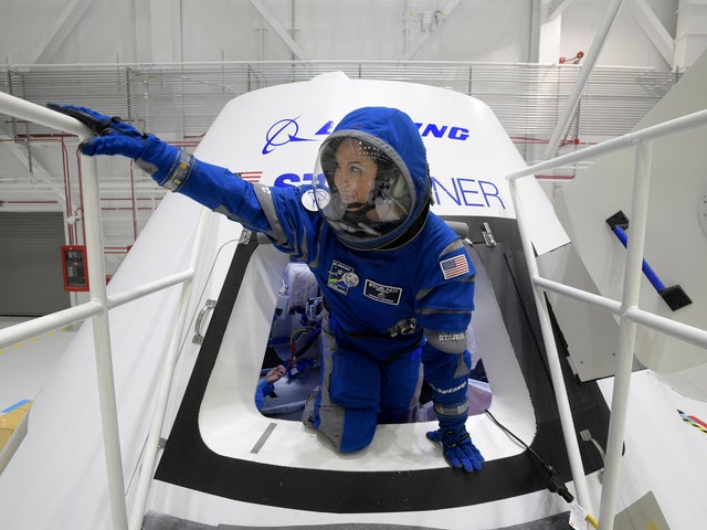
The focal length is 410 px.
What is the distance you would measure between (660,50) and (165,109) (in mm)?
6830

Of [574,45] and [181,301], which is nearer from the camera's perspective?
[181,301]

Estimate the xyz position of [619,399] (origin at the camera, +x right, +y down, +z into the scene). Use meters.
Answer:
(0.57, 0.29, 0.89)

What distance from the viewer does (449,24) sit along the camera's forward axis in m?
5.75

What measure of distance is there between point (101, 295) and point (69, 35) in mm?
6907

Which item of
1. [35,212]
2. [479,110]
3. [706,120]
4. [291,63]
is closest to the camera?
[706,120]

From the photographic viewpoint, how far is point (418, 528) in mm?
1125

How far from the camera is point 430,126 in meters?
2.15

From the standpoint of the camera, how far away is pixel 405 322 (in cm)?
153

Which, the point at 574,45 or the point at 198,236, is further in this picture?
the point at 574,45

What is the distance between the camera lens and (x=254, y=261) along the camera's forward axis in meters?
1.92

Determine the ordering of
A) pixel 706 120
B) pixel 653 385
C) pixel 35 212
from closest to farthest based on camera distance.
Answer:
pixel 706 120
pixel 653 385
pixel 35 212

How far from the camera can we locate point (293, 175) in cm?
190

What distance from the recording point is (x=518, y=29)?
19.0 feet

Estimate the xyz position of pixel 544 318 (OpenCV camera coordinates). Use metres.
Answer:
(0.69, 0.19, 1.50)

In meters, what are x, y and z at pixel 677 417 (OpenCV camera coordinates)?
(1.29, 0.61, 1.64)

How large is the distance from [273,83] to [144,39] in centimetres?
204

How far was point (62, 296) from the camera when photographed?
6583 millimetres

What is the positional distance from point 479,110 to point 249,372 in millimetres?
1949

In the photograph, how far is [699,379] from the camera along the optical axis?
4.16 feet

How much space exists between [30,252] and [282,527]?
744cm

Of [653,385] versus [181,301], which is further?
[653,385]

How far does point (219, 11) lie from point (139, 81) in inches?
59.6
